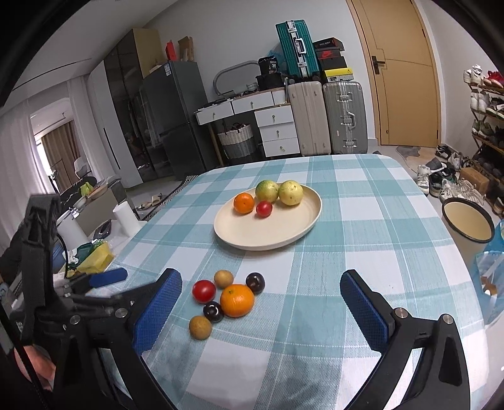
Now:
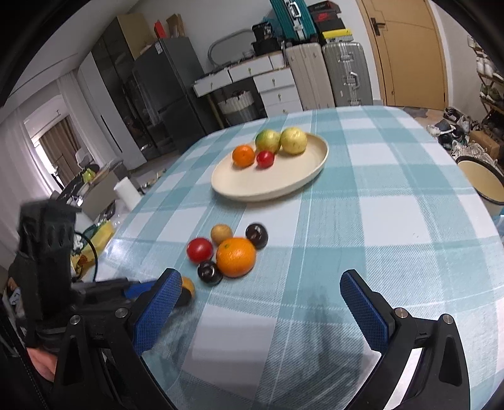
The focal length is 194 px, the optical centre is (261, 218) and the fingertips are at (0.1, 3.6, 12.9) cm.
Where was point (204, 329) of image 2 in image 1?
[207, 357]
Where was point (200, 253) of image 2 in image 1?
[205, 294]
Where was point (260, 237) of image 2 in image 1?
[259, 285]
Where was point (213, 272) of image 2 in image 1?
[217, 312]
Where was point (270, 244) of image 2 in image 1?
[266, 291]
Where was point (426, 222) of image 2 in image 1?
[402, 274]
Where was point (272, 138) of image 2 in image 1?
[271, 189]
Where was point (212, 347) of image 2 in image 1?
[213, 373]
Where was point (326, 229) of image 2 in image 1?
[315, 280]
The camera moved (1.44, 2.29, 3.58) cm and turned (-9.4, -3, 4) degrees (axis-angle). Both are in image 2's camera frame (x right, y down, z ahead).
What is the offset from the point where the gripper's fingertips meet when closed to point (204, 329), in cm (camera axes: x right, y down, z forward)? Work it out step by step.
In image 1: (207, 357)
Lens distortion: too large to triangulate
Depth ≈ 15.7 cm
Right of the camera ≈ -5.3 cm
Down from the camera ≈ 10.6 cm
From the fingertips = (right, down, depth) - fingertips = (-5.3, 10.6, 15.7) - (0.1, 3.6, 12.9) = (-5.4, 7.0, 2.8) cm
Would the fingertips close on that exact spot? no
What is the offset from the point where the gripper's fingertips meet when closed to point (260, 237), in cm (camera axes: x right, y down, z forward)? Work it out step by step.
In image 1: (259, 285)
Lens distortion: too large to triangulate
Depth ≈ 20.2 cm
Right of the camera = (x - centre x) · depth / focal length = (260 - 261) · 20.2 / 194 = -0.1 cm
Down from the camera = (y - centre y) · depth / focal length = (237 - 218) · 20.2 / 194 = 2.0 cm
From the fingertips = (right, down, depth) - fingertips = (-0.1, 2.0, 20.2) - (0.1, 3.6, 12.9) = (-0.2, -1.6, 7.3) cm
Would the fingertips close on that exact spot? no
